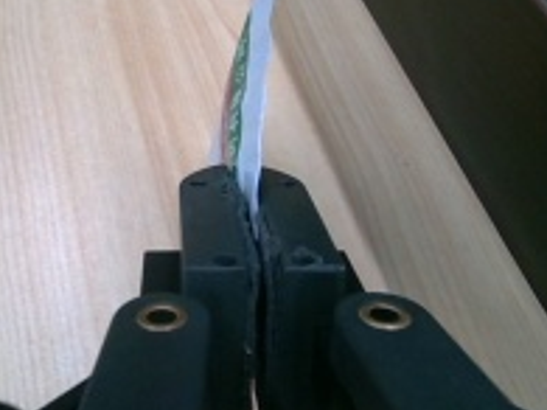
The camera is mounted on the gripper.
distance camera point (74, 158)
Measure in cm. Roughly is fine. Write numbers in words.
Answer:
eighteen centimetres
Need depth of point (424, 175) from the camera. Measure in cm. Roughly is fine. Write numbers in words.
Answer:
eighteen centimetres
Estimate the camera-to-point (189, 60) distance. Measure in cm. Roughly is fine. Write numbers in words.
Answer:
twenty centimetres
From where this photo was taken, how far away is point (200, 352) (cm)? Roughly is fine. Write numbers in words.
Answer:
six centimetres
